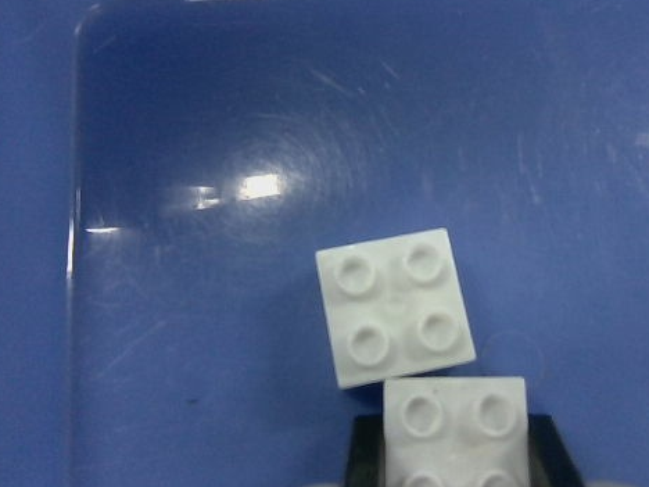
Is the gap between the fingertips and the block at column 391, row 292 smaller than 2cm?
No.
